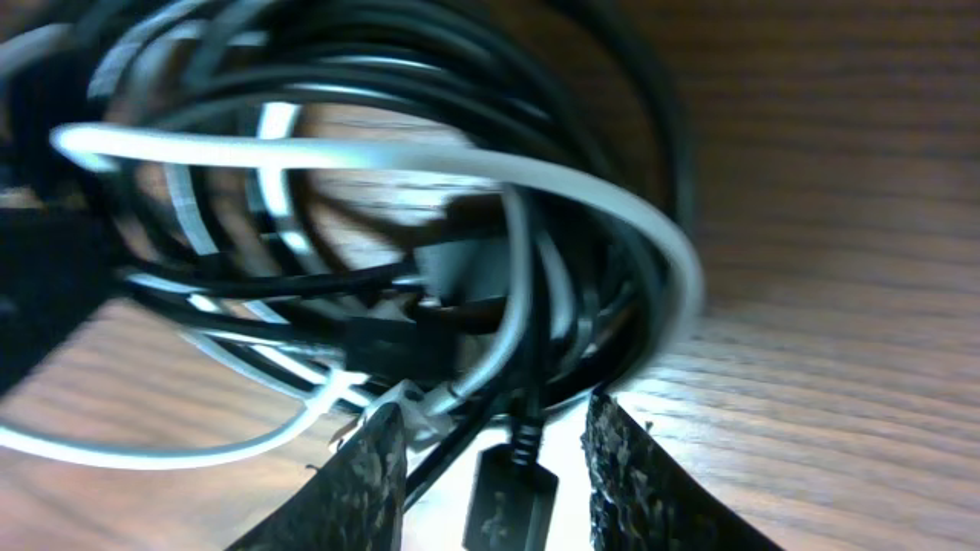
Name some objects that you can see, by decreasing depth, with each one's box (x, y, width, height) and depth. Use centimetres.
- black cable: [130, 286, 211, 69]; 9.9 cm
- black cable: [132, 259, 289, 39]; 9.8 cm
- black cable connector: [343, 317, 115, 69]; 9.3 cm
- black cable connector: [415, 236, 95, 69]; 9.3 cm
- black cable: [404, 369, 107, 142]; 9.2 cm
- black cable: [510, 191, 43, 277]; 8.8 cm
- black cable connector: [510, 416, 35, 54]; 8.8 cm
- black cable connector: [464, 444, 93, 107]; 8.5 cm
- black cable: [547, 0, 150, 234]; 7.6 cm

